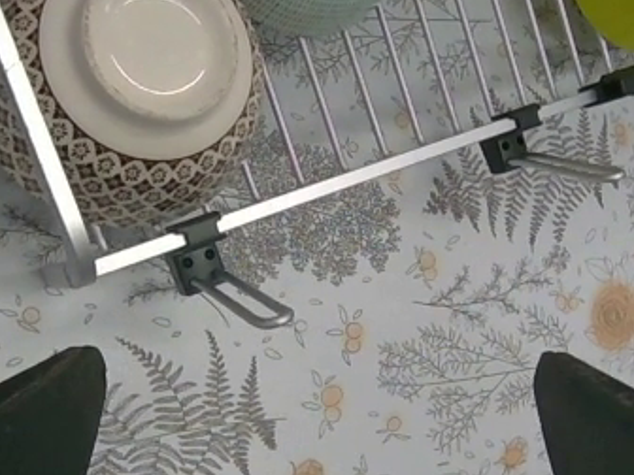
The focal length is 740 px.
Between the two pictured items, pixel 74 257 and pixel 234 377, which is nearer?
pixel 74 257

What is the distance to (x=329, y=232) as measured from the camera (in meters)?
0.39

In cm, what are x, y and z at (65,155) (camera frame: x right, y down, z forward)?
(-8.6, -2.8, 25.5)

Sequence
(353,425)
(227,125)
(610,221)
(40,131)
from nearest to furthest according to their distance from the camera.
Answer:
1. (40,131)
2. (227,125)
3. (353,425)
4. (610,221)

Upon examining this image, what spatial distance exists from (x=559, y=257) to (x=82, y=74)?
325 mm

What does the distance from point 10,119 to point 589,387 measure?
0.21m

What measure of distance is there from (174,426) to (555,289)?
0.825ft

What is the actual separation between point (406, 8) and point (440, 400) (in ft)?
0.73

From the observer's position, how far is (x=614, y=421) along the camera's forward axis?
0.11m

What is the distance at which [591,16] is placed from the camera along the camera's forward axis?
0.42m

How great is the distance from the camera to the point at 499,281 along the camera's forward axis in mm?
442

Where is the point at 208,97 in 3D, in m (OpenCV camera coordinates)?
(-0.037, -0.047, 0.255)

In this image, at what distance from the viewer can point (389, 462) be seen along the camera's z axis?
0.40 meters

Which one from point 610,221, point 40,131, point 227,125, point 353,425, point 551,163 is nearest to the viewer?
point 40,131

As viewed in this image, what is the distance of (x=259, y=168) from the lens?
37.7cm

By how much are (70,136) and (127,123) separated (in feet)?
0.07

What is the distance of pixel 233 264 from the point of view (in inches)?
14.52

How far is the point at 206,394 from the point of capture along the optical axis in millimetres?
359

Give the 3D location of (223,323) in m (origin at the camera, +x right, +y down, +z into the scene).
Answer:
(-0.046, 0.042, 0.364)

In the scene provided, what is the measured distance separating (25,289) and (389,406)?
19.9cm

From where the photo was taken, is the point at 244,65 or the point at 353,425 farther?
the point at 353,425

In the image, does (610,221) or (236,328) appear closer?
(236,328)

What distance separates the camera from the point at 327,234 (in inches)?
15.46
